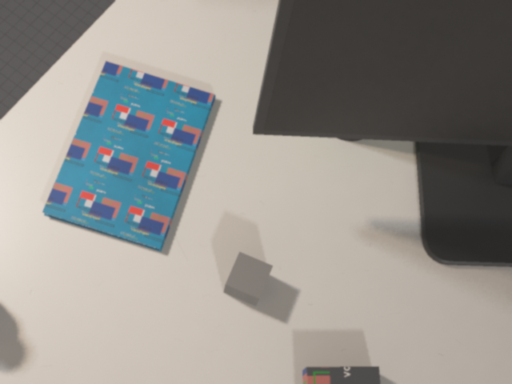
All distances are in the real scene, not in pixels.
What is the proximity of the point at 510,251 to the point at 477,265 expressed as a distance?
1.54 inches

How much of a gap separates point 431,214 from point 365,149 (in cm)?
10.1

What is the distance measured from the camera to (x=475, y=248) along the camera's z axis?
0.81 meters

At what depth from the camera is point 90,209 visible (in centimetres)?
78.2

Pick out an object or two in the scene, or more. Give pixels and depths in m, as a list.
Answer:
- block [247,278]: 0.746 m

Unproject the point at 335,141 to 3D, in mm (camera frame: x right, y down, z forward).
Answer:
(88, -56, 845)

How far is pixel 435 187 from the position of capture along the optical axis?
82.6cm

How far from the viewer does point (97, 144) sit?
80.7cm

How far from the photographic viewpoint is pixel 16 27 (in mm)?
1619

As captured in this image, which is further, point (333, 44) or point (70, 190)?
point (70, 190)

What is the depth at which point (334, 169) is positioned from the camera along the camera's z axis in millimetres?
834

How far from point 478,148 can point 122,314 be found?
422mm

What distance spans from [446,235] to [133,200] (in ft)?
1.08

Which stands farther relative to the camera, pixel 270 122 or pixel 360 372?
pixel 360 372

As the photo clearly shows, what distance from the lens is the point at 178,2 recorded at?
88.8 cm

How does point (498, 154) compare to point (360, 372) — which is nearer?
point (360, 372)

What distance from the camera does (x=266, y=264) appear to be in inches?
29.65

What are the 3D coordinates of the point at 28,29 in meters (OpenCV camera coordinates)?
(-0.480, -0.343, 1.620)
